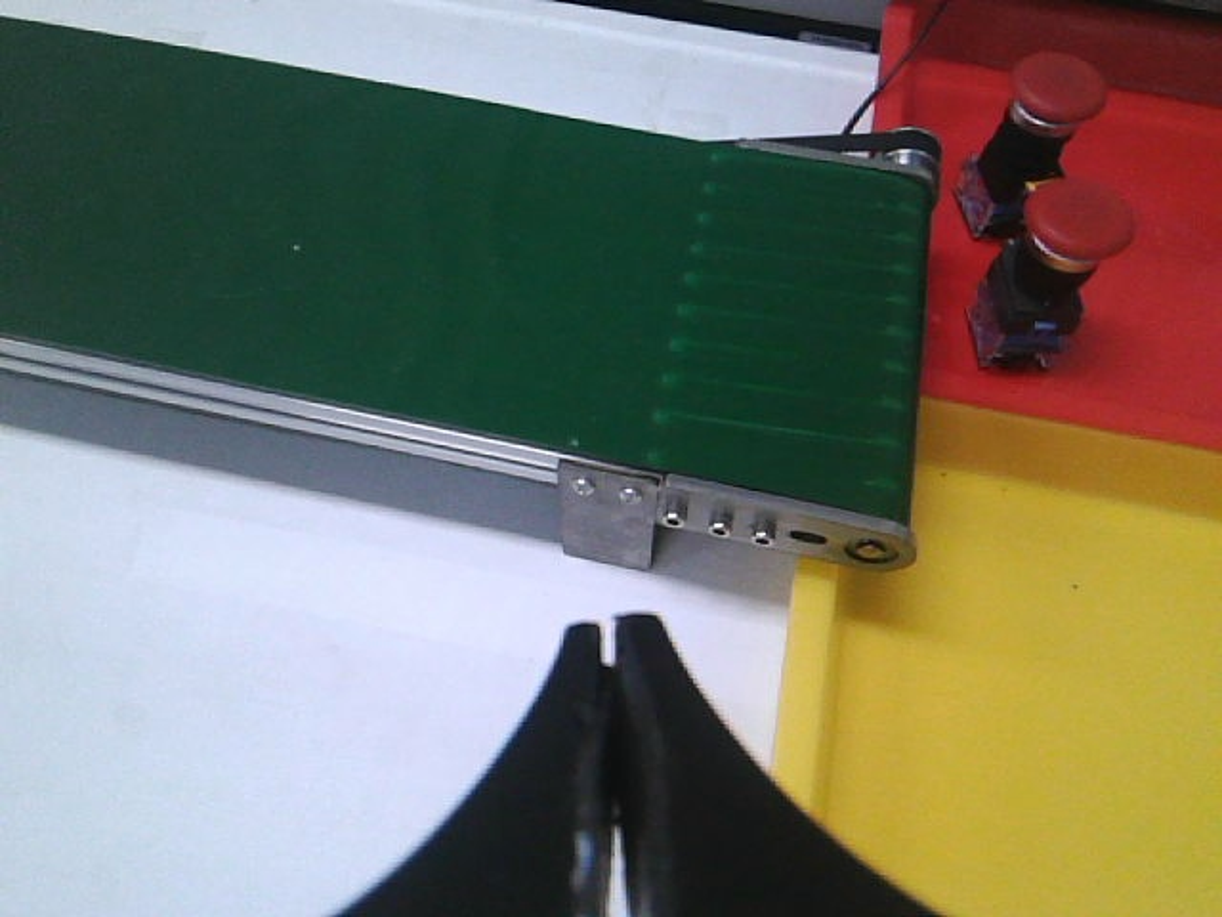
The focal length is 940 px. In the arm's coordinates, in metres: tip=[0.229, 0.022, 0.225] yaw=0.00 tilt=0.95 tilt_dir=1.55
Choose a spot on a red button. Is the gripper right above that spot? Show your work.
Red button: pixel (1058, 86)
Spot straight below the gripper: below the image
Error right in the image ≈ 0.183 m
Error up in the image ≈ 0.288 m
Image right, in the arm's axes = (cos(yaw), sin(yaw)) = (cos(0.00), sin(0.00)) = (1.000, 0.000)
Image up, in the arm's axes = (-sin(yaw), cos(yaw)) = (0.000, 1.000)
Move = error right × image right + error up × image up = 0.183 × (1.000, 0.000) + 0.288 × (0.000, 1.000) = (0.183, 0.288) m
Goal = tip + move = (0.229, 0.022) + (0.183, 0.288) = (0.412, 0.310) m
Length of the move = √(0.183² + 0.288²) = 0.341 m
Lined up (within 0.02 m)? 0.341 ≥ 0.02, so no
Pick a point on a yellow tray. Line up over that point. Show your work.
Yellow tray: pixel (1003, 705)
Spot straight below the gripper: below the image
Error right in the image ≈ 0.137 m
Error up in the image ≈ 0.065 m
Image right, in the arm's axes = (cos(yaw), sin(yaw)) = (cos(0.00), sin(0.00)) = (1.000, 0.000)
Image up, in the arm's axes = (-sin(yaw), cos(yaw)) = (0.000, 1.000)
Move = error right × image right + error up × image up = 0.137 × (1.000, 0.000) + 0.065 × (0.000, 1.000) = (0.137, 0.065) m
Goal = tip + move = (0.229, 0.022) + (0.137, 0.065) = (0.366, 0.087) m
Length of the move = √(0.137² + 0.065²) = 0.152 m
Already lined up (within 0.02 m)? 0.152 ≥ 0.02, so no
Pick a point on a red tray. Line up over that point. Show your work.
Red tray: pixel (1138, 373)
Spot straight below the gripper: below the image
Error right in the image ≈ 0.225 m
Error up in the image ≈ 0.203 m
Image right, in the arm's axes = (cos(yaw), sin(yaw)) = (cos(0.00), sin(0.00)) = (1.000, 0.000)
Image up, in the arm's axes = (-sin(yaw), cos(yaw)) = (0.000, 1.000)
Move = error right × image right + error up × image up = 0.225 × (1.000, 0.000) + 0.203 × (0.000, 1.000) = (0.225, 0.203) m
Goal = tip + move = (0.229, 0.022) + (0.225, 0.203) = (0.454, 0.225) m
Length of the move = √(0.225² + 0.203²) = 0.303 m
Already lined up (within 0.02 m)? 0.303 ≥ 0.02, so no
